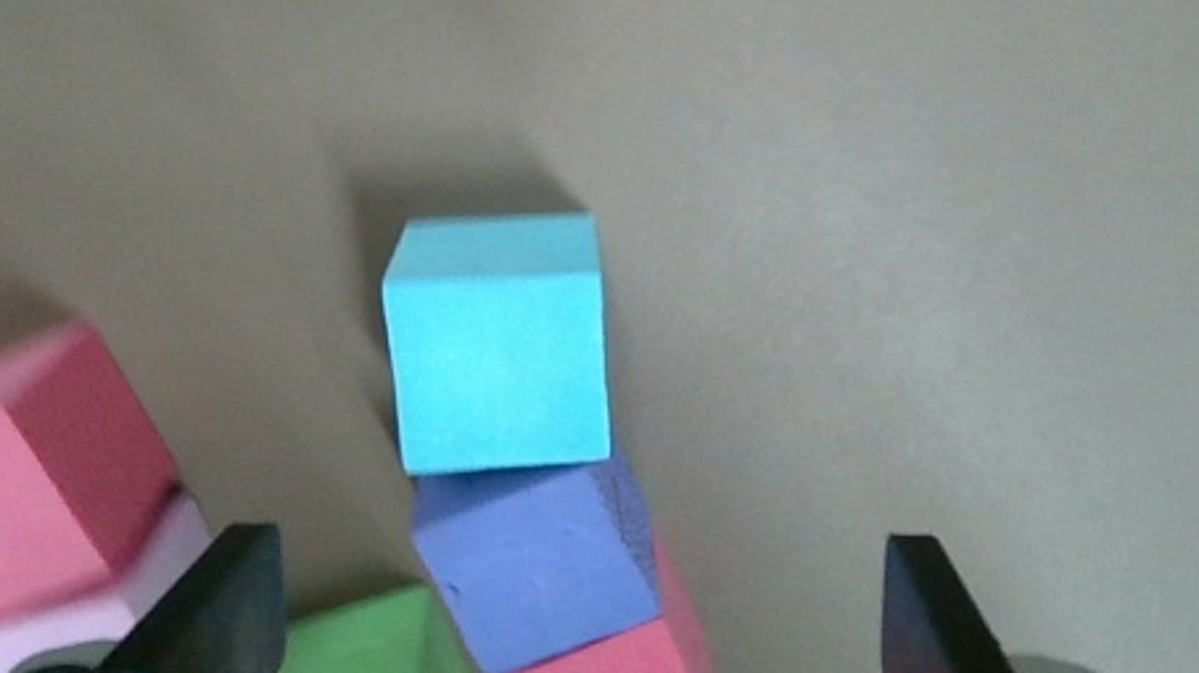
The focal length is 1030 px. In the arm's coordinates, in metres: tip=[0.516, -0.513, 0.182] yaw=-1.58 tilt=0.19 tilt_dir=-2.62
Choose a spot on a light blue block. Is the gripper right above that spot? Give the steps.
Light blue block: at (492, 299)
Where the gripper would land: (567, 313)
Error right in the picture ≈ -0.020 m
Error up in the picture ≈ 0.005 m
Picture right, in the arm's axes = (cos(yaw), sin(yaw)) = (cos(-1.58), sin(-1.58)) = (-0.009, -1.000)
Picture up, in the arm's axes = (-sin(yaw), cos(yaw)) = (1.000, -0.009)
Move = error right × picture right + error up × picture up = -0.020 × (-0.009, -1.000) + 0.005 × (1.000, -0.009) = (0.005, 0.020) m
New position = tip + move = (0.516, -0.513) + (0.005, 0.020) = (0.521, -0.493) m
Length of the move = √(0.005² + 0.020²) = 0.021 m
Lined up (within 0.02 m)? 0.021 ≥ 0.02, so no
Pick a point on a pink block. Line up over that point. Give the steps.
Pink block: at (17, 484)
Where the gripper would land: (567, 313)
Error right in the picture ≈ -0.156 m
Error up in the picture ≈ -0.045 m
Picture right, in the arm's axes = (cos(yaw), sin(yaw)) = (cos(-1.58), sin(-1.58)) = (-0.009, -1.000)
Picture up, in the arm's axes = (-sin(yaw), cos(yaw)) = (1.000, -0.009)
Move = error right × picture right + error up × picture up = -0.156 × (-0.009, -1.000) + (-0.045) × (1.000, -0.009) = (-0.044, 0.156) m
New position = tip + move = (0.516, -0.513) + (-0.044, 0.156) = (0.472, -0.357) m
Length of the move = √((-0.044)² + 0.156²) = 0.162 m
Lined up before moving (within 0.02 m)? 0.162 ≥ 0.02, so no
